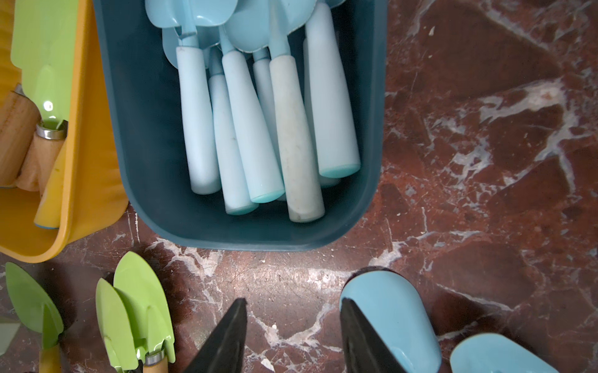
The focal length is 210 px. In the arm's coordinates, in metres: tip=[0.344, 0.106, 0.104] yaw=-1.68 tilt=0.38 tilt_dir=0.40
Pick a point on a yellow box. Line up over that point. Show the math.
Yellow box: at (94, 197)
Spot straight below the gripper: (315, 231)
Offset right in the picture: about -0.176 m
Offset up in the picture: about 0.031 m
Picture right, in the arm's axes = (cos(yaw), sin(yaw)) = (cos(-1.68), sin(-1.68)) = (-0.109, -0.994)
Picture up, in the arm's axes = (-sin(yaw), cos(yaw)) = (0.994, -0.109)
Move = offset right * picture right + offset up * picture up = -0.176 * (-0.109, -0.994) + 0.031 * (0.994, -0.109) = (0.050, 0.172) m
New position = tip + move = (0.344, 0.106) + (0.050, 0.172) = (0.394, 0.278) m
Length of the move = sqrt(0.050^2 + 0.172^2) = 0.179 m
Lined up before the move (within 0.02 m)? 0.179 >= 0.02, so no
